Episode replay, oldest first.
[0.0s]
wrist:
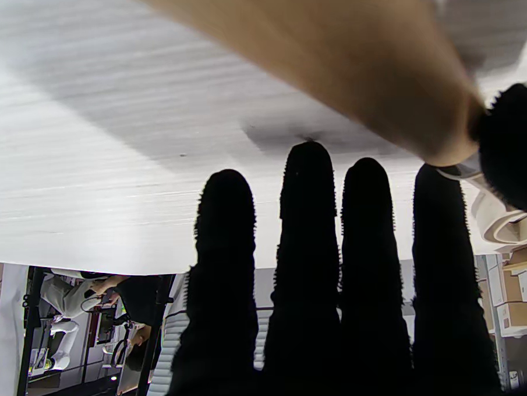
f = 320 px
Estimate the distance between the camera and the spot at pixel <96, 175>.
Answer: 6.8 inches
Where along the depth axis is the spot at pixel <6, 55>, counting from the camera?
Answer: 3.6 inches
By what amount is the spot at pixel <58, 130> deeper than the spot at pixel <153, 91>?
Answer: 1.0 inches
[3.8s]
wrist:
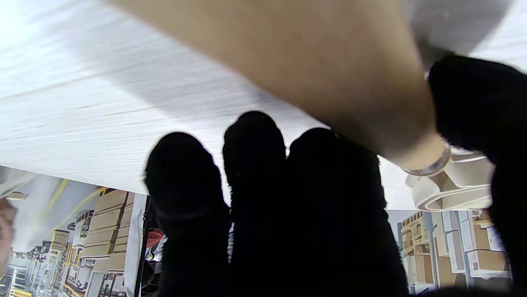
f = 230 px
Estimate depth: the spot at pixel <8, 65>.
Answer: 3.7 inches
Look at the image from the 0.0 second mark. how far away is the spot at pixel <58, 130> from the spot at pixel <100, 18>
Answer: 2.6 inches
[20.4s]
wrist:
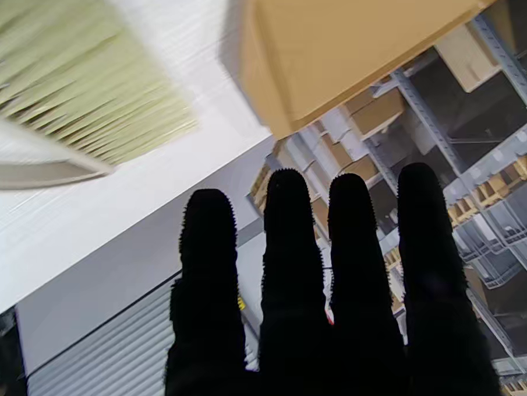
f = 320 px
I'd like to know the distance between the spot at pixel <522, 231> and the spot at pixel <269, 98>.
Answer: 17.2 inches
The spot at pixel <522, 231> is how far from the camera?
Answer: 16.9 inches
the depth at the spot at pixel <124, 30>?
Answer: 7.2 inches
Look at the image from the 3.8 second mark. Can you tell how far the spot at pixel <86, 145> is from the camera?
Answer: 7.7 inches
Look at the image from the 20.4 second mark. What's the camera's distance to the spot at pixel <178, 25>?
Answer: 7.7 inches
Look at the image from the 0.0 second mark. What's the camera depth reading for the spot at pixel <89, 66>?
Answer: 3.7 inches
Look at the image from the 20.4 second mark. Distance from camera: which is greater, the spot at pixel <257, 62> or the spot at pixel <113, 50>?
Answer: The spot at pixel <257, 62>
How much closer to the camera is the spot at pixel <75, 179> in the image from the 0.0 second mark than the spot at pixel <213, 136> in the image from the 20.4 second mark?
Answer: 5.8 inches
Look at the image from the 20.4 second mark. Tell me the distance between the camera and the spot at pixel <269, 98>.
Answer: 11.0 inches
